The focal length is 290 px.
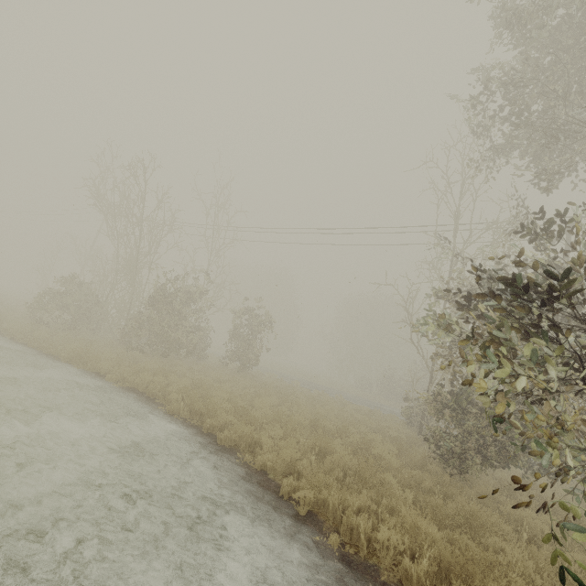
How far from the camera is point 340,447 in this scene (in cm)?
849

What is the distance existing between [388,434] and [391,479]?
6391 mm

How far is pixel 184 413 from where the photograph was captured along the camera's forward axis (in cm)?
892

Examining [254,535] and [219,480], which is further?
[219,480]

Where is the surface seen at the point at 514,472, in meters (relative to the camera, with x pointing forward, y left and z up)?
(12.22, -9.22, -7.46)

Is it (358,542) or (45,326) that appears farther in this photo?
(45,326)

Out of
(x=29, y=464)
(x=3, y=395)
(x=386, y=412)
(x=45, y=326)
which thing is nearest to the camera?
(x=29, y=464)

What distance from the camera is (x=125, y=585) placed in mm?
3322

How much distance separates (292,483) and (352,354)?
3483 centimetres

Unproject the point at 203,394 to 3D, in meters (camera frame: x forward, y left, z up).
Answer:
(10.91, 3.33, -3.77)

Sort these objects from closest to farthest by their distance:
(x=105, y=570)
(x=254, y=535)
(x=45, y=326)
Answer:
(x=105, y=570) < (x=254, y=535) < (x=45, y=326)

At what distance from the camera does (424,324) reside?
5820mm

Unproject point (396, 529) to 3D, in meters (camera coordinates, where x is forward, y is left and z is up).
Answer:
(4.99, -1.76, -4.03)

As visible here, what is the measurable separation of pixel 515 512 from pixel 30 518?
9459 mm

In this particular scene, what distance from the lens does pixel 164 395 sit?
10.5 m

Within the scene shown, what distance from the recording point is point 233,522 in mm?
4746

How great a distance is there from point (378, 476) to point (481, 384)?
4.86 metres

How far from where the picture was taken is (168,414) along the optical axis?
8883 millimetres

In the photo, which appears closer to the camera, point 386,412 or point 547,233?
point 547,233

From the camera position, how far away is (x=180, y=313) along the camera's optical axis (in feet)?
56.6

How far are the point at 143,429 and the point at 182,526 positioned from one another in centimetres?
370

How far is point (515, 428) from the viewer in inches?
192
